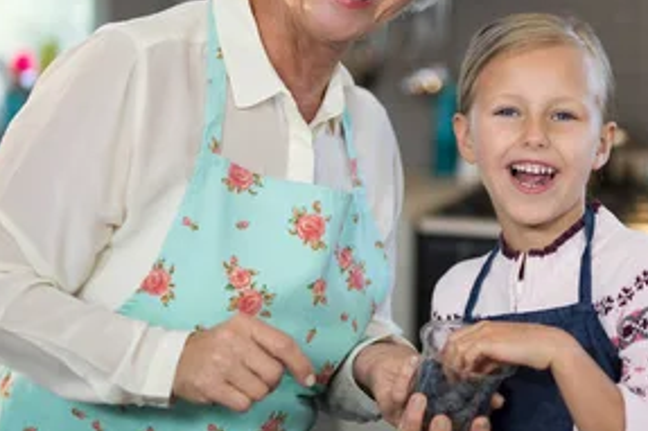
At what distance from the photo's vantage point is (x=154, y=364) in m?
1.70

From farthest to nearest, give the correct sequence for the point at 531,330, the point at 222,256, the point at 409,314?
the point at 409,314, the point at 222,256, the point at 531,330

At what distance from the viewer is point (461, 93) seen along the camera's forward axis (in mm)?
1888

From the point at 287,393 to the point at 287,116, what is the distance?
0.31m

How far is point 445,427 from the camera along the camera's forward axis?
1.59 metres

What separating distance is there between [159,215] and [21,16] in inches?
97.0

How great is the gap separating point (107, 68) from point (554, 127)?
48 cm

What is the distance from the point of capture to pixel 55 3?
13.7 feet

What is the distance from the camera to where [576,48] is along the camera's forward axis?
1.82 m

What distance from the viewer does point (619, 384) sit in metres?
1.67

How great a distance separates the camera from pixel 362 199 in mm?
1976

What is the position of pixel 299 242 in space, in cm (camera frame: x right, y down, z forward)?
(-3, 3, 188)

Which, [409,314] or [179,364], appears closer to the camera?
[179,364]

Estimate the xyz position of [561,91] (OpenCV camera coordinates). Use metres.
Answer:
(0.25, -0.13, 1.80)

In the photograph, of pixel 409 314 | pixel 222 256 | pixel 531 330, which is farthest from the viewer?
pixel 409 314

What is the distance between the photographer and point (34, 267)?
1.78 meters

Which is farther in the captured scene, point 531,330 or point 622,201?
point 622,201

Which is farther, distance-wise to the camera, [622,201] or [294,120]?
[622,201]

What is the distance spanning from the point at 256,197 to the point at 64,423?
0.32 metres

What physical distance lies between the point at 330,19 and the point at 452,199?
5.12ft

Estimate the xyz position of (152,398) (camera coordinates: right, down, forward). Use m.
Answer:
(-0.17, 0.18, 1.70)

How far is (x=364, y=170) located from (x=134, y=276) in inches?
13.1

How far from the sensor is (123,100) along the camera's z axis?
1820 mm
